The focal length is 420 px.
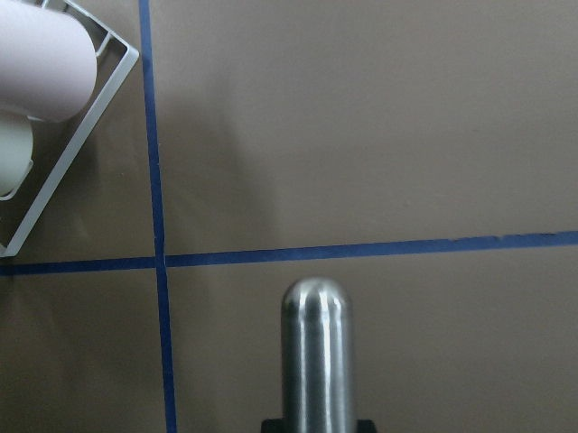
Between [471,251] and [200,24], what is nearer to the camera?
[471,251]

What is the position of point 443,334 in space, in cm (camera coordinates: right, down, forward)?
(10.3, 7.7, 28.1)

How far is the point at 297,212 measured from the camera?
303mm

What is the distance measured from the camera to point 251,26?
312 mm

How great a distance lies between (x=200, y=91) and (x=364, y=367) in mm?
235

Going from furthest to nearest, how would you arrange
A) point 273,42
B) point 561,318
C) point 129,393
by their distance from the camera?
point 129,393 → point 273,42 → point 561,318

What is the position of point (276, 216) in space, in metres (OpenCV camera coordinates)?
(-0.009, -0.001, 0.306)

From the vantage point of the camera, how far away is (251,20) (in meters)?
0.313

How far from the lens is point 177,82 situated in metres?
0.325

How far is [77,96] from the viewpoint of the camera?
265 mm

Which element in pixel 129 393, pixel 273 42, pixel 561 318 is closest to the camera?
pixel 561 318

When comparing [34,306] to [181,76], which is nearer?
[181,76]

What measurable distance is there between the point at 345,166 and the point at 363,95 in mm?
51

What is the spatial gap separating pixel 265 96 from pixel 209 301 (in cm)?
15.9

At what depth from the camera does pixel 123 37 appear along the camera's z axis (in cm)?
33.3

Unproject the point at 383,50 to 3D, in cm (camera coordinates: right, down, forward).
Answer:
(6.5, -11.7, 29.2)

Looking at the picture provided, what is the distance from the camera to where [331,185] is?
298 millimetres

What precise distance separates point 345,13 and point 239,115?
0.104m

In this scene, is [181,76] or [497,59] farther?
[181,76]

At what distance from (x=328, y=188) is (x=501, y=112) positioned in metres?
0.124

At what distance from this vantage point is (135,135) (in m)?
0.332

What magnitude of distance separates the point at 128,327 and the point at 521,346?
0.930 ft

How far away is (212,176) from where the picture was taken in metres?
0.318
